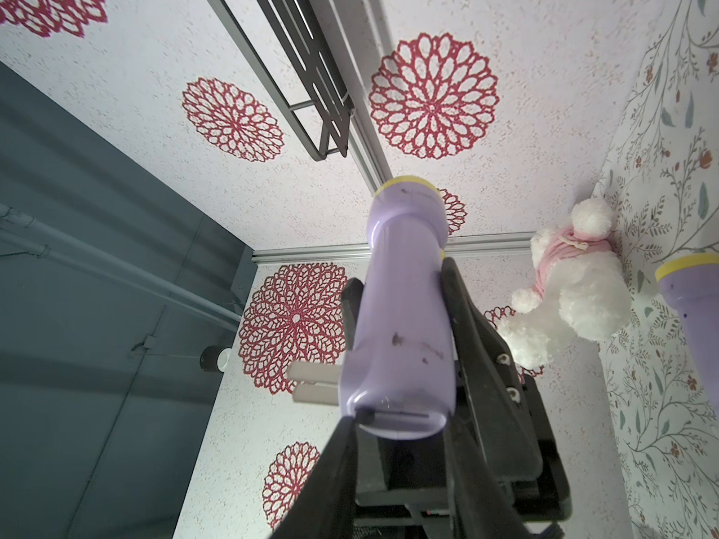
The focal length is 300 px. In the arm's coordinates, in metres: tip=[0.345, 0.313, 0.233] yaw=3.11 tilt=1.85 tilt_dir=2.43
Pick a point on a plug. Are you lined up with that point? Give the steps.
Plug: pixel (399, 414)
Spot straight below the gripper: (407, 436)
Error right in the image ≈ -0.010 m
Error up in the image ≈ -0.008 m, after correcting for the viewing angle (in raw pixels, the point is above the landing spot)
Image right, in the arm's axes = (cos(yaw), sin(yaw)) = (cos(3.11), sin(3.11)) = (-1.000, 0.032)
Image up, in the arm's axes = (-sin(yaw), cos(yaw)) = (-0.032, -1.000)
Move = error right × image right + error up × image up = -0.010 × (-1.000, 0.032) + (-0.008) × (-0.032, -1.000) = (0.010, 0.008) m
New position = tip + move = (0.345, 0.313) + (0.010, 0.008) = (0.355, 0.321) m
Distance to move = √(0.010² + 0.008²) = 0.013 m
Lined up (within 0.02 m)? 0.013 < 0.02, so yes
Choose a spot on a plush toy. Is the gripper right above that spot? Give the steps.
Plush toy: pixel (576, 299)
Spot straight below the gripper: (407, 436)
Error right in the image ≈ 0.310 m
Error up in the image ≈ -0.061 m, after correcting for the viewing angle (in raw pixels, the point is above the landing spot)
Image right, in the arm's axes = (cos(yaw), sin(yaw)) = (cos(3.11), sin(3.11)) = (-1.000, 0.032)
Image up, in the arm's axes = (-sin(yaw), cos(yaw)) = (-0.032, -1.000)
Move = error right × image right + error up × image up = 0.310 × (-1.000, 0.032) + (-0.061) × (-0.032, -1.000) = (-0.308, 0.071) m
New position = tip + move = (0.345, 0.313) + (-0.308, 0.071) = (0.037, 0.384) m
Distance to move = √((-0.308)² + 0.071²) = 0.316 m
Lined up (within 0.02 m)? 0.316 ≥ 0.02, so no
